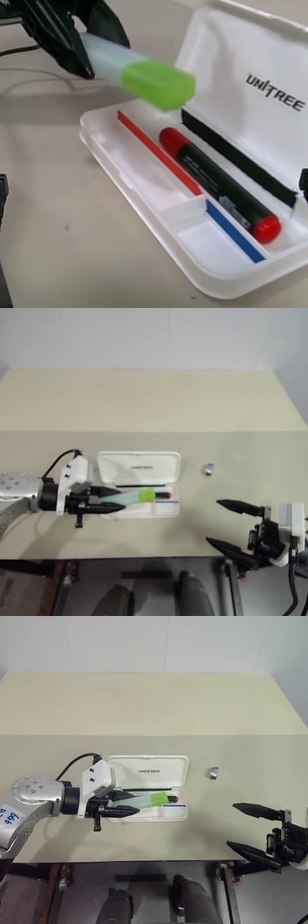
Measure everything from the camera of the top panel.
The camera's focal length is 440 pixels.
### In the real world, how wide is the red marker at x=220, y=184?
1.8cm

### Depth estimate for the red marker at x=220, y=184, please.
27.8cm

